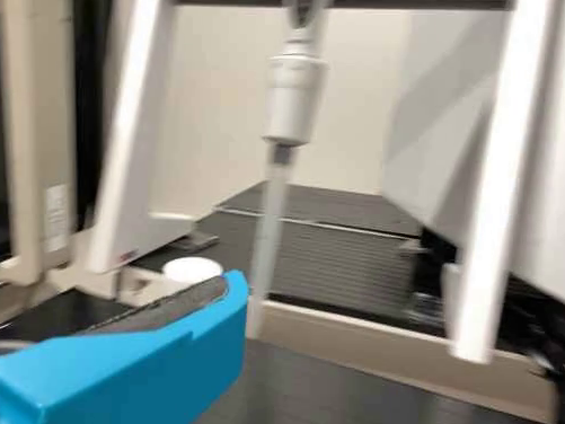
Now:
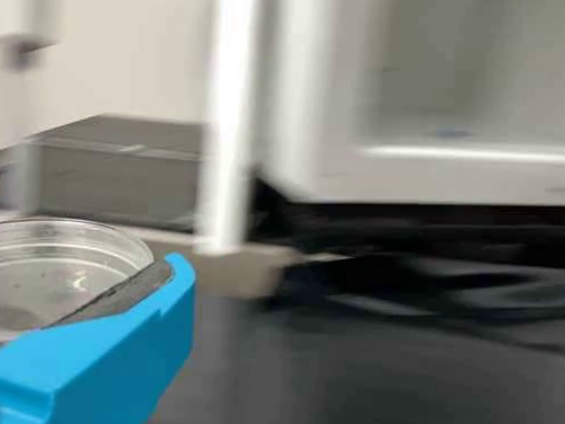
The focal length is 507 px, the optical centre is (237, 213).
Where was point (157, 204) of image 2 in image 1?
[369, 287]
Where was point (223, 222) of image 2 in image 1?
[488, 326]
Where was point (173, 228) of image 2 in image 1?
[400, 317]
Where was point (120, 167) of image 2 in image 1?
[311, 242]
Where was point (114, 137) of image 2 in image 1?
[289, 207]
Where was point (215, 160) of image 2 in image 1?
[482, 262]
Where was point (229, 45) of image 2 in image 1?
[503, 151]
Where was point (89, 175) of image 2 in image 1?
[288, 249]
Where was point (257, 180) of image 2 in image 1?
[512, 281]
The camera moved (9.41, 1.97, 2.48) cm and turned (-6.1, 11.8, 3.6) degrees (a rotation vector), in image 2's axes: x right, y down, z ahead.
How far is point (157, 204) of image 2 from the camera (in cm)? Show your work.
Same point in image 1: (369, 287)
Lens distortion: small
With the camera's turn undone = (369, 287) rotated by (6.1, -11.8, -3.6) degrees = (264, 226)
Shift in x = 264 - 157 = 107 px
Pixels from centre = 264 - 237 = 27 px
Depth = (focal length · move right - pixels from centre · move ahead) / shift = (507 · 9.41 - 27 · 2.48) / 107 = (4770.87 - 66.96) / 107 = 4703.91 / 107 = 44.0 cm
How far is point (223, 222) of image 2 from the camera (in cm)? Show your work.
Same point in image 1: (488, 326)
Lens distortion: small
With the camera's turn undone = (488, 326) rotated by (6.1, -11.8, -3.6) degrees = (370, 253)
Shift in x = 370 - 223 = 147 px
Pixels from centre = 370 - 237 = 133 px
Depth = (focal length · move right - pixels from centre · move ahead) / shift = (507 · 9.41 - 133 · 2.48) / 147 = (4770.87 - 329.84) / 147 = 4441.03 / 147 = 30.2 cm
